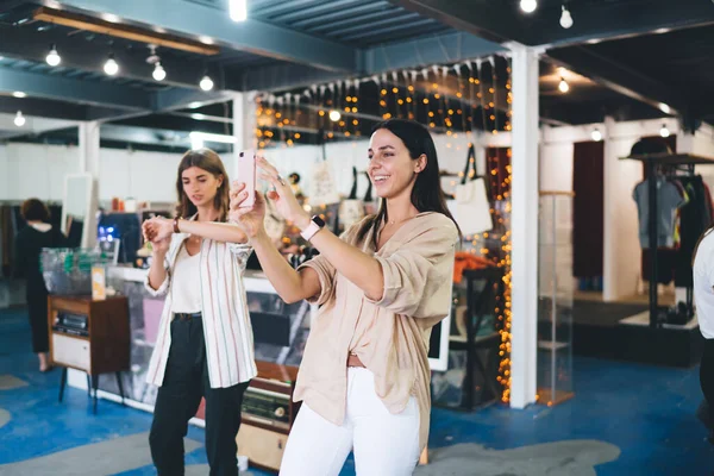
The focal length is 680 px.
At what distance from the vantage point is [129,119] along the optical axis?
33.1ft

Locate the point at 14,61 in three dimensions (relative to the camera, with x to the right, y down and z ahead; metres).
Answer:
(-3.41, -1.76, 6.82)

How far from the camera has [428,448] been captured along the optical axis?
414 cm

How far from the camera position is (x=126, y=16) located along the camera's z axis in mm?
4367

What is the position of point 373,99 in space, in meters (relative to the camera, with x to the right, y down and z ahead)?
(0.18, -1.57, 7.73)

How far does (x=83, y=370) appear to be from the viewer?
490 cm

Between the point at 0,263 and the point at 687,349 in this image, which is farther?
the point at 0,263

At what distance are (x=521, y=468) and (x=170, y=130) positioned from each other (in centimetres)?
845

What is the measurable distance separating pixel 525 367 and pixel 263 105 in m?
3.89

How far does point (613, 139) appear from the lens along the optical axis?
10.3 metres

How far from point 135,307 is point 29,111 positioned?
15.9 feet

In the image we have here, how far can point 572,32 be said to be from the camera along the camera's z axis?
4832 millimetres

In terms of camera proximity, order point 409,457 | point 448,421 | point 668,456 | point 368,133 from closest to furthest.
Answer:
point 409,457, point 668,456, point 448,421, point 368,133

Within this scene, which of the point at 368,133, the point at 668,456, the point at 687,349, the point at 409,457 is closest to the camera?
the point at 409,457

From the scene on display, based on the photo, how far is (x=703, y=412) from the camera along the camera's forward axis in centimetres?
354

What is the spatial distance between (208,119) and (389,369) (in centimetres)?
889

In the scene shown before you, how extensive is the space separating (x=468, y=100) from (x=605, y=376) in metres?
2.85

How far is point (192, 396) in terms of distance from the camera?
102 inches

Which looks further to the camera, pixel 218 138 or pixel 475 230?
pixel 218 138

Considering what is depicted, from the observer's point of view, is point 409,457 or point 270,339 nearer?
point 409,457

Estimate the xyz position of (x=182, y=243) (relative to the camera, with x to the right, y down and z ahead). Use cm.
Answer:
(-71, 2, 277)

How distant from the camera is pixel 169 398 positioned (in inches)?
100

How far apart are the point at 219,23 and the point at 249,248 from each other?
2.86 meters
